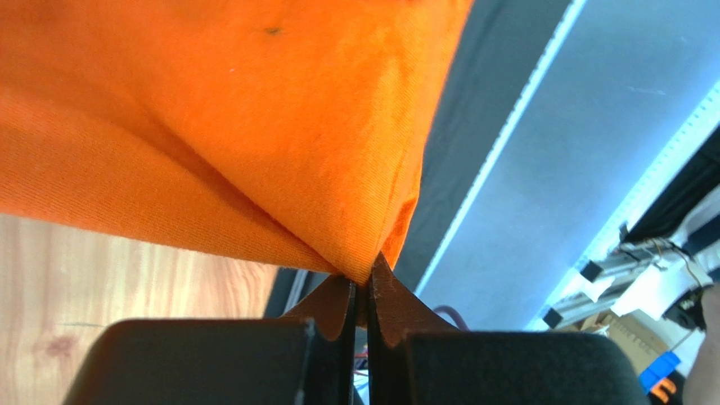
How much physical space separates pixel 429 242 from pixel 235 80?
0.238 meters

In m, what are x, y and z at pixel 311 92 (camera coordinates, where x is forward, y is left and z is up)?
(0.104, 0.015, 0.032)

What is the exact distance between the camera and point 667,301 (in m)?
0.728

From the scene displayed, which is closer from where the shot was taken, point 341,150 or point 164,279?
point 341,150

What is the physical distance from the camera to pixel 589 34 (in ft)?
0.857

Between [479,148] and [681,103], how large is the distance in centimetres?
31.4

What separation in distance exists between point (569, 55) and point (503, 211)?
0.473 ft

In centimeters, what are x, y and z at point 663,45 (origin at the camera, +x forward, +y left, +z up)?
(32.0, -26.4, 14.2)

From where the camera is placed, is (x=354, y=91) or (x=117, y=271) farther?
(x=117, y=271)

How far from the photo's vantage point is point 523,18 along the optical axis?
221 mm

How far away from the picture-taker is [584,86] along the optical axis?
0.295 m

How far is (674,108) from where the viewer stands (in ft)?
1.342

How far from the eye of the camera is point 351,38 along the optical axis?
10.1 centimetres

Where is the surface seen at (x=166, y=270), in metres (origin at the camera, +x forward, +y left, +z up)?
(0.205, 0.112, -0.037)

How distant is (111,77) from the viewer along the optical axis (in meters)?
0.112

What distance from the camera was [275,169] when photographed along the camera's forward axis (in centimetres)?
10.4

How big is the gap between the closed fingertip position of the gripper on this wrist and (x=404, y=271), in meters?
0.178

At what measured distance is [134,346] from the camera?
0.031 m

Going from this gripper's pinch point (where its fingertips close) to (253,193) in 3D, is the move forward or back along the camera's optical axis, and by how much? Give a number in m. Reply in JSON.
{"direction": "back", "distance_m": 0.045}

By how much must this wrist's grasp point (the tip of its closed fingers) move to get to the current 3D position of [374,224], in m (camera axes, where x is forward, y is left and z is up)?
(-0.042, -0.003, 0.014)

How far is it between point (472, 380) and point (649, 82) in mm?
432

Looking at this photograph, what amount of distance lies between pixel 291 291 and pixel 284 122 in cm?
19.0

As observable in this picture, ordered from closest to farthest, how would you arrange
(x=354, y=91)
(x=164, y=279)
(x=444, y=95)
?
(x=354, y=91) < (x=164, y=279) < (x=444, y=95)

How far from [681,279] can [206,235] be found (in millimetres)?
938

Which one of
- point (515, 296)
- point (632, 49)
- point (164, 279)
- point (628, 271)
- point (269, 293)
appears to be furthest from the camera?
point (628, 271)

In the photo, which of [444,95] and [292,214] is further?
[444,95]

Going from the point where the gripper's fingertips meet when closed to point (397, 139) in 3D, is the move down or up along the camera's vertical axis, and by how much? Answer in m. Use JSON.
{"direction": "up", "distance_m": 0.039}
